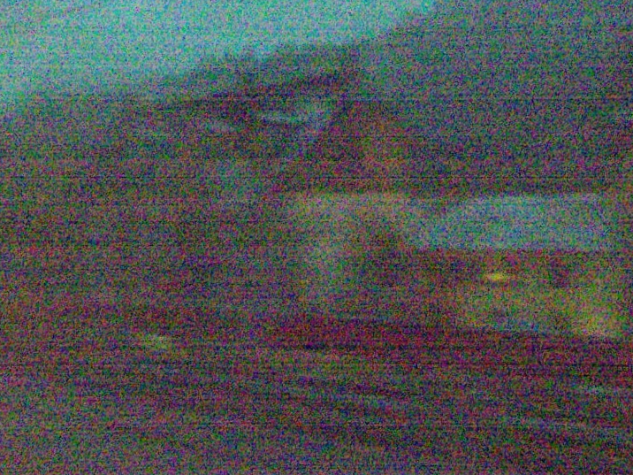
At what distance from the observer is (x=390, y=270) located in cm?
2071

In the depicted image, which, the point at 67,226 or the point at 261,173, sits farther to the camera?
the point at 67,226

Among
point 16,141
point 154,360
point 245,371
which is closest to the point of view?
point 245,371

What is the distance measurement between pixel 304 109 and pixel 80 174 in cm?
969

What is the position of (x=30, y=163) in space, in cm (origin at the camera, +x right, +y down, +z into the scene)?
(-1043, -263, 3187)

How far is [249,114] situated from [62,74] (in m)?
7.97

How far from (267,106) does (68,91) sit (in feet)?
27.4

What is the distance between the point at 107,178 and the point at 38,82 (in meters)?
8.17

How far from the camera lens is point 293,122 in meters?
34.6

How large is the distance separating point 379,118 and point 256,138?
5.32m

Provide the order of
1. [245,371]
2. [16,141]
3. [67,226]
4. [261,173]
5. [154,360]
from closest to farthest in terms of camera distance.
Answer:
1. [245,371]
2. [154,360]
3. [261,173]
4. [16,141]
5. [67,226]

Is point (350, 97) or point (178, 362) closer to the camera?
point (178, 362)

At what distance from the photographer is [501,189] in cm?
1917

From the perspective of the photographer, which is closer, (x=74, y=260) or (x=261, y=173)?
(x=261, y=173)

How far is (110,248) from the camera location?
40028 millimetres

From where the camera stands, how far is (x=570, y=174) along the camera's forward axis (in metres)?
18.1

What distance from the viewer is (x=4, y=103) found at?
3266 cm

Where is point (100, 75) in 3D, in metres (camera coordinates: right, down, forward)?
(-8.80, -6.38, 35.50)

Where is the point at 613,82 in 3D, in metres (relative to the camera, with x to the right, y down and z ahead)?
(8.23, -4.18, 24.58)

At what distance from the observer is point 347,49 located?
35.6 metres

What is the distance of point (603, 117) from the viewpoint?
2361 centimetres

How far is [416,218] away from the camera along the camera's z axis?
67.9 feet

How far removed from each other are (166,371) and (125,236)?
14484mm
